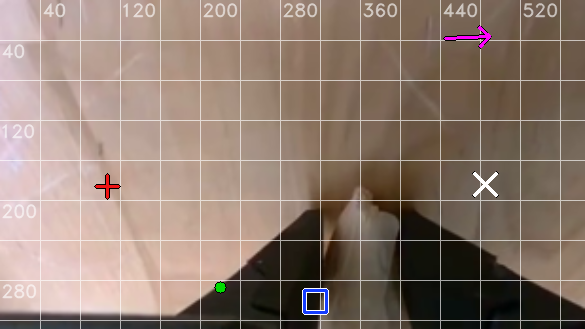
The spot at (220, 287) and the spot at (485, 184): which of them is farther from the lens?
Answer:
The spot at (485, 184)
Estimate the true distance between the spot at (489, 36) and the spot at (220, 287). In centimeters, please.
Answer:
6.4 cm
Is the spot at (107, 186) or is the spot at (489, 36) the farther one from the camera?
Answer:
The spot at (107, 186)
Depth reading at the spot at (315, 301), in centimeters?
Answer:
8.6 cm
